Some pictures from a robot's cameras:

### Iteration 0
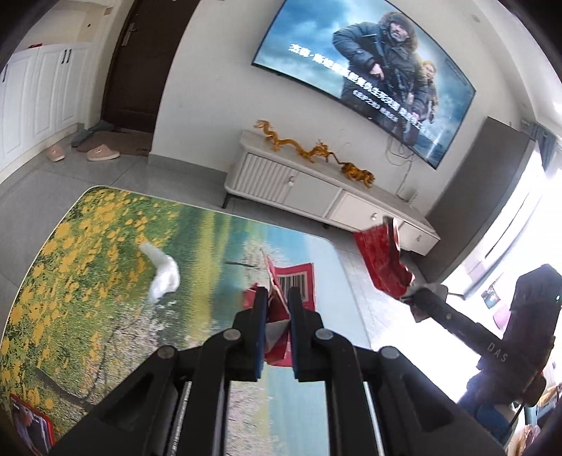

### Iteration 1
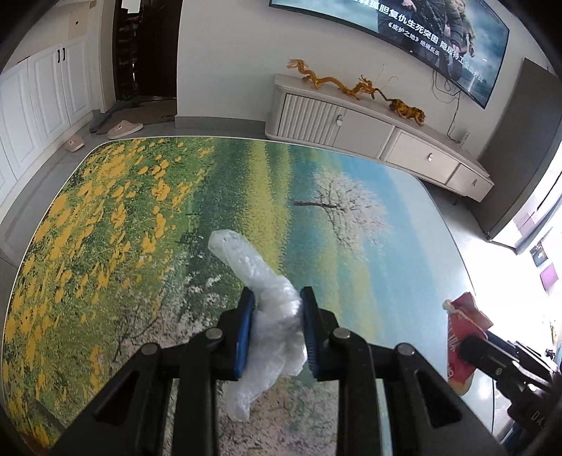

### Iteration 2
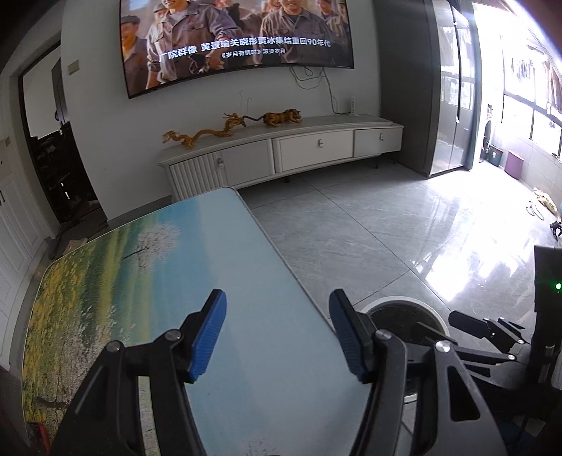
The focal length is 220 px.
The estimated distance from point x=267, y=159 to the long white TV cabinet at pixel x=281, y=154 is 3.6in.
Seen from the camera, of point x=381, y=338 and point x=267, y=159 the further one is point x=267, y=159.
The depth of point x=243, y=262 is 11.5in.
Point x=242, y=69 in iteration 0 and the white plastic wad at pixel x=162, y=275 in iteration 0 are 48.1in apart.
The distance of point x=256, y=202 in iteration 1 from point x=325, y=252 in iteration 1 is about 3.3in.
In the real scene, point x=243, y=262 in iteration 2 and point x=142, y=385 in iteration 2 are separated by 8.3in, point to point.
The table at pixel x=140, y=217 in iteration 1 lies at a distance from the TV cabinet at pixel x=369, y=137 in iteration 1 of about 43.5in.
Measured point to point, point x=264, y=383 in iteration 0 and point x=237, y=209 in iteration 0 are 45.1in apart.
